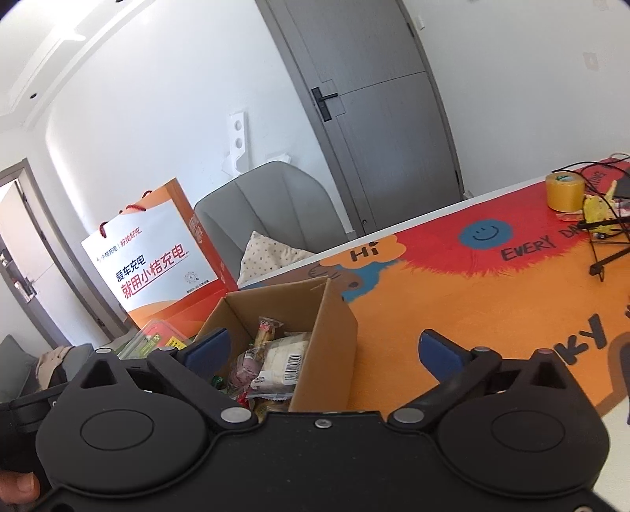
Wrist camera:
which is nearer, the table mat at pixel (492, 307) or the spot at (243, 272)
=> table mat at pixel (492, 307)
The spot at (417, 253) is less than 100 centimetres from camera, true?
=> Yes
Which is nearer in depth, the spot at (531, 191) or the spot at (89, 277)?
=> spot at (531, 191)
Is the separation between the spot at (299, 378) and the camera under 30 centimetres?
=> Yes
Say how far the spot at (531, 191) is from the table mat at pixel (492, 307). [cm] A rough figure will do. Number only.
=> 34
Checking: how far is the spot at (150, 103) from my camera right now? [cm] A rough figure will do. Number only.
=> 159
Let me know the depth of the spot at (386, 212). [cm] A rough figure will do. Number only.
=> 204
